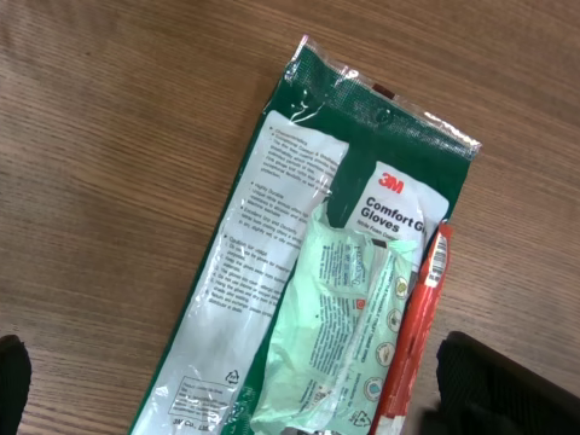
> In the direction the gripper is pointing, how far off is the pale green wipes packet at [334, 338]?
0.082 m.
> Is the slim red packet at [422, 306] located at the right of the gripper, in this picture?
Yes.
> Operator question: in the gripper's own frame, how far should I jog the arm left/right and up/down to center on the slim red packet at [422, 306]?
Right 0.114 m and down 0.079 m.
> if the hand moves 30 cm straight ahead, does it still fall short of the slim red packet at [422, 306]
No.
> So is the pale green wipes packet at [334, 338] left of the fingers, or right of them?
Right.
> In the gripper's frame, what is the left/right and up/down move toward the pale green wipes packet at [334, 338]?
Right 0.051 m and down 0.071 m.
